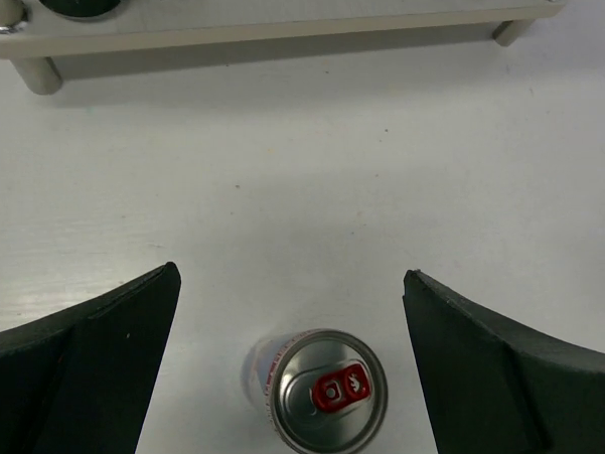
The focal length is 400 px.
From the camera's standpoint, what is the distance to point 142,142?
30.9cm

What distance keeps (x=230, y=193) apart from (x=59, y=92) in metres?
0.153

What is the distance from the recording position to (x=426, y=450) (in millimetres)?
293

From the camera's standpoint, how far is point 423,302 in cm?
12.6

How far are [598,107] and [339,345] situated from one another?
0.468 meters

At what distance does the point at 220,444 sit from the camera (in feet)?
0.862

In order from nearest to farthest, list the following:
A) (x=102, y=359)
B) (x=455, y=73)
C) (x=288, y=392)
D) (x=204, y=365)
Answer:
1. (x=102, y=359)
2. (x=288, y=392)
3. (x=204, y=365)
4. (x=455, y=73)

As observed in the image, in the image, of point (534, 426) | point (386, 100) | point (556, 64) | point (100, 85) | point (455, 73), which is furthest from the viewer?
point (556, 64)

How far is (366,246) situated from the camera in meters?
0.329

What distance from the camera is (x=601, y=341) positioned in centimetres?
35.7

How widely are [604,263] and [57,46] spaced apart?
50.0 centimetres

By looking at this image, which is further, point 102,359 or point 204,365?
point 204,365

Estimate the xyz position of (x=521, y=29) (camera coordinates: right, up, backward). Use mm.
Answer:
(237, 213, -420)

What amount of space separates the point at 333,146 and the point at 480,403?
28.7cm

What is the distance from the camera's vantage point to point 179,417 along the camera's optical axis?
262 millimetres

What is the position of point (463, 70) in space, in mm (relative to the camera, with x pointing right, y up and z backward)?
(170, 164, -412)

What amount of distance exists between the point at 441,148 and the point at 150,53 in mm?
275

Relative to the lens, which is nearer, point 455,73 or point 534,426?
point 534,426

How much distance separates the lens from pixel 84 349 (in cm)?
8.7

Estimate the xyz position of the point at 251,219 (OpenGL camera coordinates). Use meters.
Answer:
(-0.040, 0.006, -0.312)

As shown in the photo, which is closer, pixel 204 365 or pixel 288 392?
pixel 288 392

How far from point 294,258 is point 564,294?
259 mm

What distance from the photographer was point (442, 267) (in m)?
0.340
